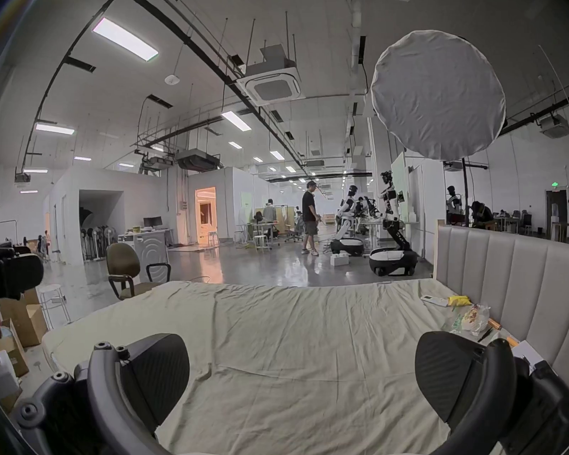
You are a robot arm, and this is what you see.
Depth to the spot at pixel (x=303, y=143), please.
8.42 meters
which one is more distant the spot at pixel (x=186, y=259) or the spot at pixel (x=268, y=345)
the spot at pixel (x=186, y=259)
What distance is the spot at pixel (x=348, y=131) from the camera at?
7.17 meters
